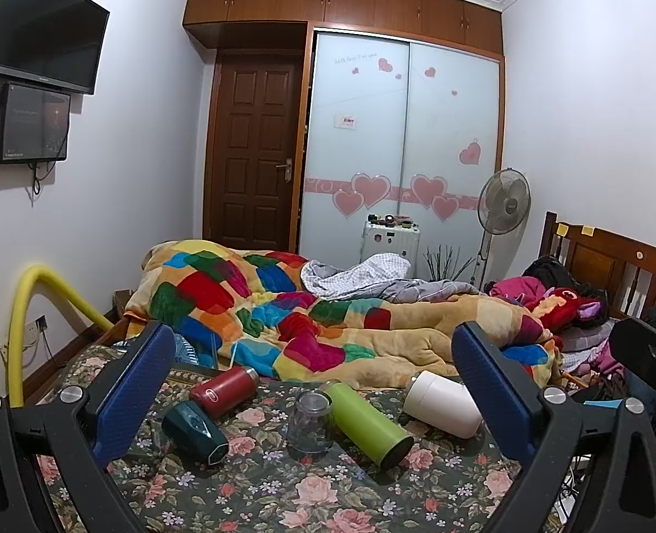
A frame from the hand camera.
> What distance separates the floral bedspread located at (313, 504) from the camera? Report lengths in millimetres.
361 millimetres
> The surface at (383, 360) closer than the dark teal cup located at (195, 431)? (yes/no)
No
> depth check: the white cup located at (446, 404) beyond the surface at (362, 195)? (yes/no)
No
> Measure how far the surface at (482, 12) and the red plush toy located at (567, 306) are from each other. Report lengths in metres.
2.338 metres
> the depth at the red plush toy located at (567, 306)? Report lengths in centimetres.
101.6 centimetres
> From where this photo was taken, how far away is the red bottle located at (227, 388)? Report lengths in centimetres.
50.3 centimetres
